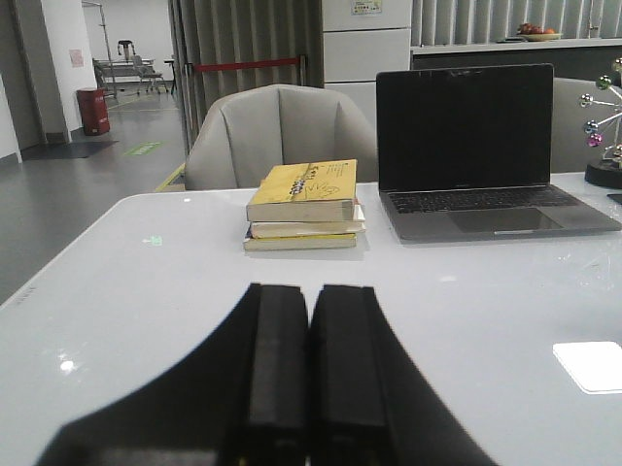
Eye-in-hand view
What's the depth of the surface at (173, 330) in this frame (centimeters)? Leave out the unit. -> 48.1
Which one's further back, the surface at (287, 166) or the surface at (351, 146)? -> surface at (351, 146)
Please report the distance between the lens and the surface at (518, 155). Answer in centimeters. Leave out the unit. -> 83.2
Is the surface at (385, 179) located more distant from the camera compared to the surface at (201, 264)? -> Yes.
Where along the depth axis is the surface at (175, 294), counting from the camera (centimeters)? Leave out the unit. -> 54.9
